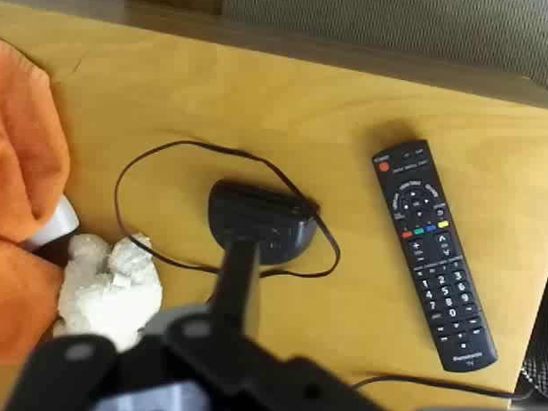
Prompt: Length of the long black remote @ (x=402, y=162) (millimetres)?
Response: Maybe 209mm.

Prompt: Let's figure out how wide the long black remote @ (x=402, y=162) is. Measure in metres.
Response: Close to 0.047m.

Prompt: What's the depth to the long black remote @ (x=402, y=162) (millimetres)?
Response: The long black remote @ (x=402, y=162) sits about 546mm away.

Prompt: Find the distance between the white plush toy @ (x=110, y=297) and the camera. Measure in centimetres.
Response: 59.2cm from the camera.

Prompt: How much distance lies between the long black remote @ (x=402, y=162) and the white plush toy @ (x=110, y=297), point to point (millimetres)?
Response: ~289mm

